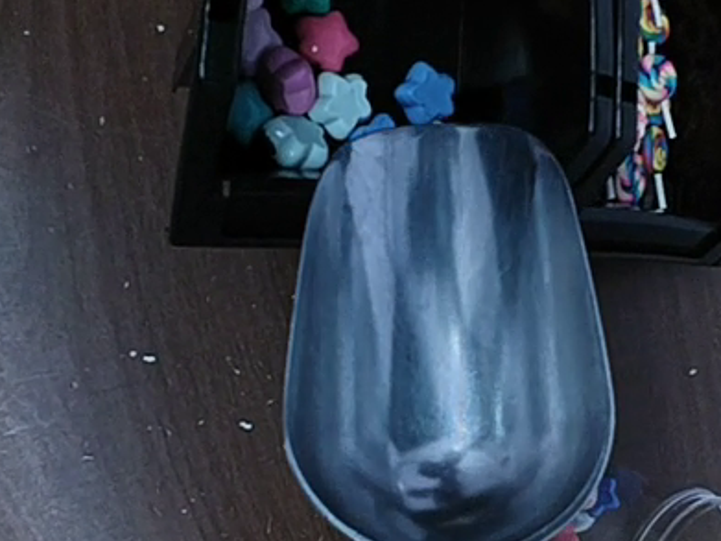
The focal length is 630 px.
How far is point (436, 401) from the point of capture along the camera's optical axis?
0.111m

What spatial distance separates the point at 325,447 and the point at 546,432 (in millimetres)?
39

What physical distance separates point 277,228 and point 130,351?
0.107m

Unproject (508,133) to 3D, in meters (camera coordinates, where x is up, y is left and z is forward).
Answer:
(0.031, -0.033, 0.136)

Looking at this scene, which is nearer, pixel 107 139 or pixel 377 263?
pixel 377 263

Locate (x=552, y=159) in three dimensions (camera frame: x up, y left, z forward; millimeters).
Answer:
(25, -43, 134)

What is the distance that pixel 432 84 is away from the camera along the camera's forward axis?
0.720 feet

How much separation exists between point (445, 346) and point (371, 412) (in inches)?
0.73

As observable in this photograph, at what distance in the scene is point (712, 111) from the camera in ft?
0.845

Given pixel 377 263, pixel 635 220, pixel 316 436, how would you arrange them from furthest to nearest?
pixel 635 220, pixel 377 263, pixel 316 436

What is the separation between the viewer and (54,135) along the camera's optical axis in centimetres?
24.2

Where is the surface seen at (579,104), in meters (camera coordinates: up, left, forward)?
(0.051, -0.066, 0.178)

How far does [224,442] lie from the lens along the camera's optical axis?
10.35 inches

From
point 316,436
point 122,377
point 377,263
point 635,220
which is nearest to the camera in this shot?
point 316,436

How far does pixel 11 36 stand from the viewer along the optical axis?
235mm

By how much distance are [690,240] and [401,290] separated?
0.187 m

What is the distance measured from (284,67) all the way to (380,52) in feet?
0.142

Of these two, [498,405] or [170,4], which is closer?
[498,405]

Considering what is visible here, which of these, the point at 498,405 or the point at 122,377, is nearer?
the point at 498,405

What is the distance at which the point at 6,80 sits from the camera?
0.235m

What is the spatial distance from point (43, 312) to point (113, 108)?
0.297 ft

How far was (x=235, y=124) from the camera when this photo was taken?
0.632ft

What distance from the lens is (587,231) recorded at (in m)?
0.223
